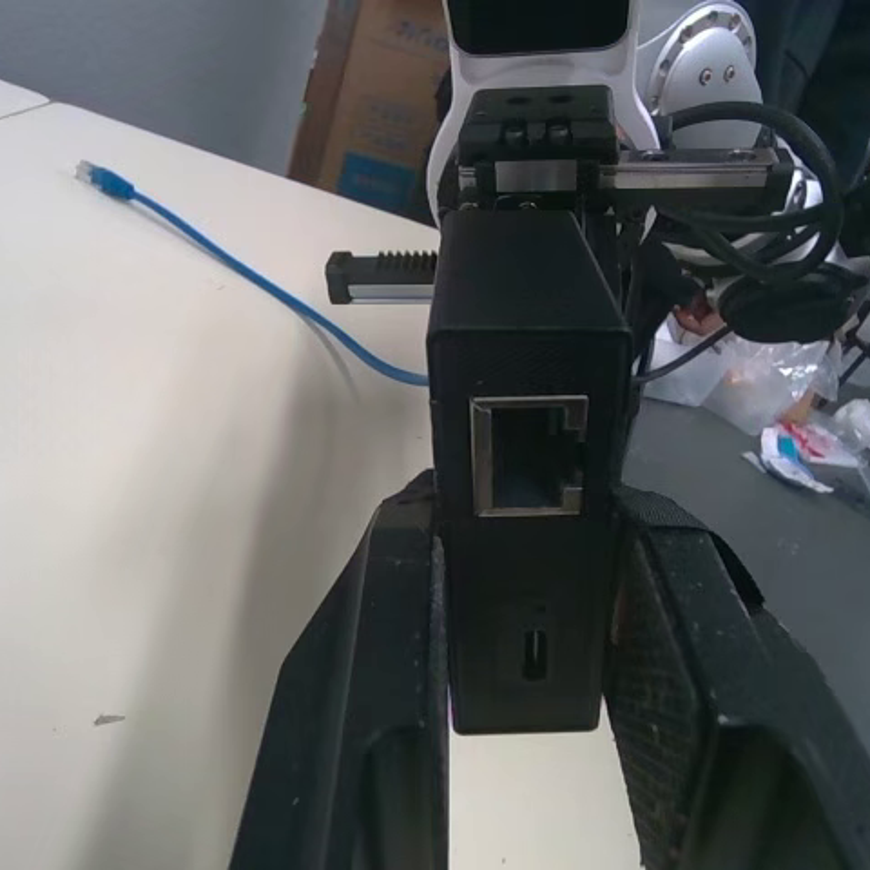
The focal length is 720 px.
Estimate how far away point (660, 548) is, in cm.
7.5
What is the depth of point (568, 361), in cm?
7.6
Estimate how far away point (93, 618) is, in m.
0.195
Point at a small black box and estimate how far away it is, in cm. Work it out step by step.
Pixel: (528, 339)
Edge pixels: (435, 471), (618, 471)
Span in pixels = 618 - 435 = 183 px
True span ~ 2.1 cm
Depth = focal length * true span / span in pixels = 720 * 2.1 / 183 = 8.3 cm
